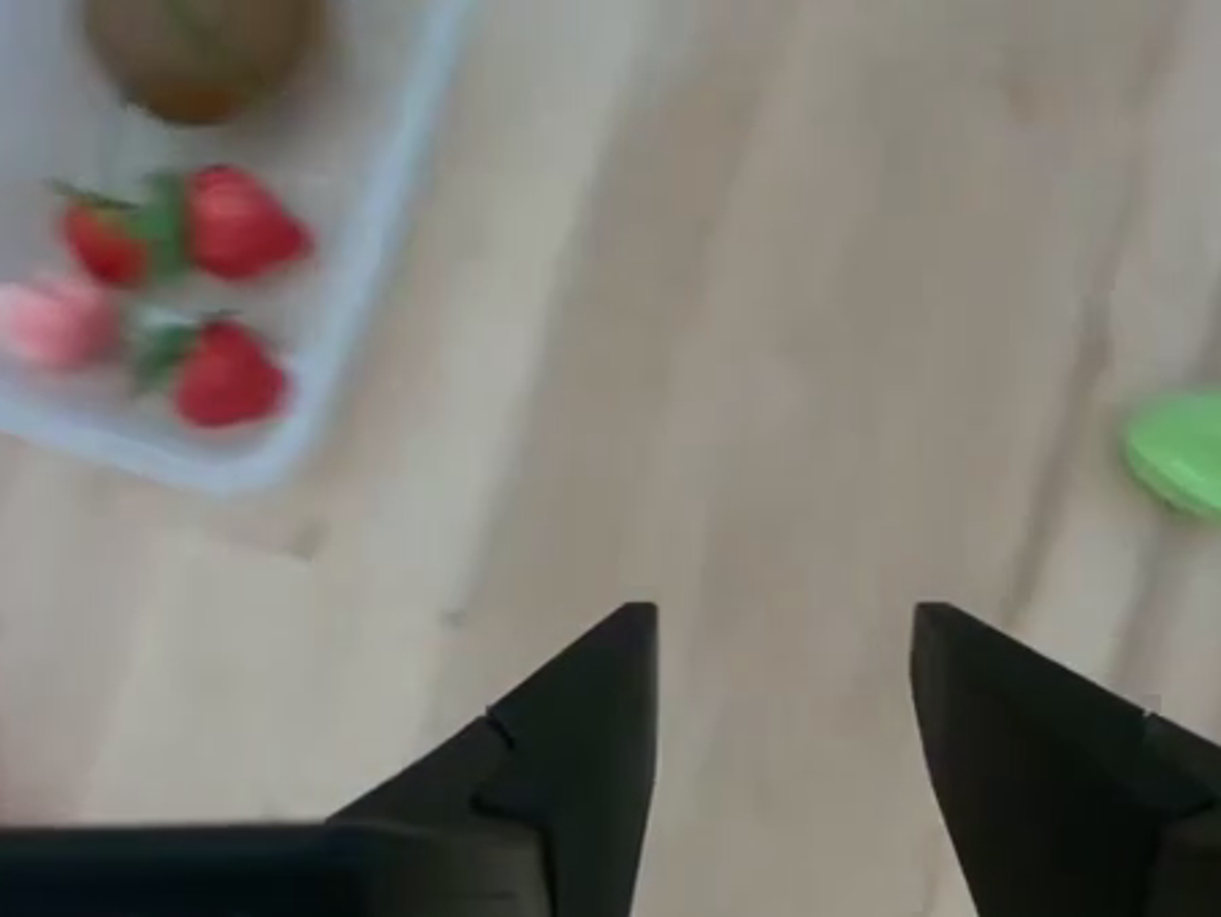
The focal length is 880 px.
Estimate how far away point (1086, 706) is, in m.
0.076
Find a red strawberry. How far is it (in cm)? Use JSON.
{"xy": [250, 240], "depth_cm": 25.5}
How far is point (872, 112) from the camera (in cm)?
30.7
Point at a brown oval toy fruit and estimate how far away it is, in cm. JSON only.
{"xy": [196, 55], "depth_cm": 23.4}
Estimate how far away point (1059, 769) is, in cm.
7.1
